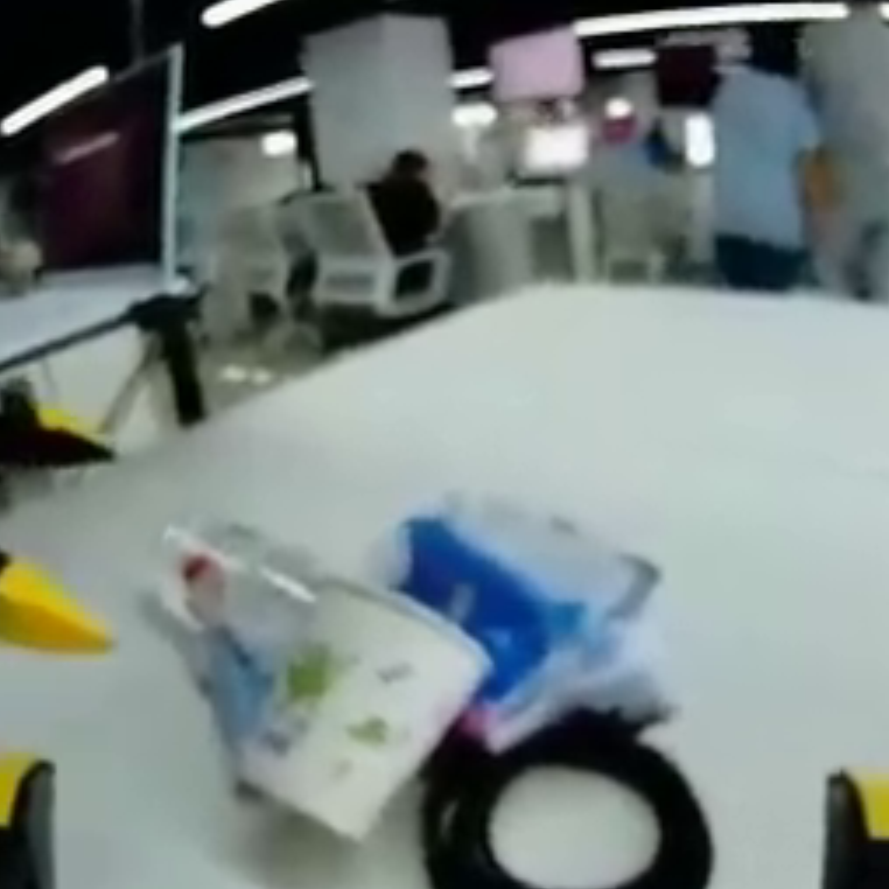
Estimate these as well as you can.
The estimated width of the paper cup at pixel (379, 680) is 5.7 centimetres.
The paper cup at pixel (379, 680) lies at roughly 24.6 centimetres from the camera.
